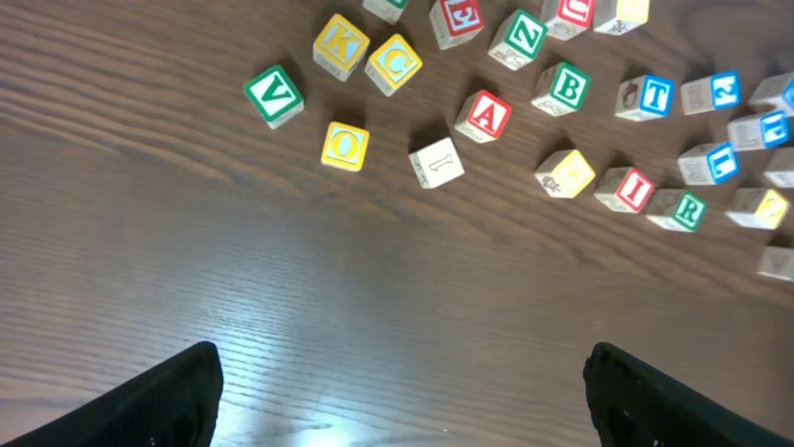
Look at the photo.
[request] In the gripper frame, how far must I translate up or down so I'm aligned with the red-lettered block near (484, 117)? Roughly is fine. Write numbers in words.
[reply] Up: one centimetre.
[request] What's the left-right separation from the fingertips to the yellow-faced cube near (345, 138)? Roughly is fine. Write numbers in words.
[reply] Left: four centimetres.
[request] Sideways, where's the red-lettered block near (484, 117) compared to the fingertips? Roughly is fine. Write numbers in words.
[reply] Right: seven centimetres.
[request] What's the forward offset of the red-lettered block near (484, 117) from the fingertips along the tool axis? Roughly is fine. Write numbers in words.
[reply] Twenty-five centimetres.
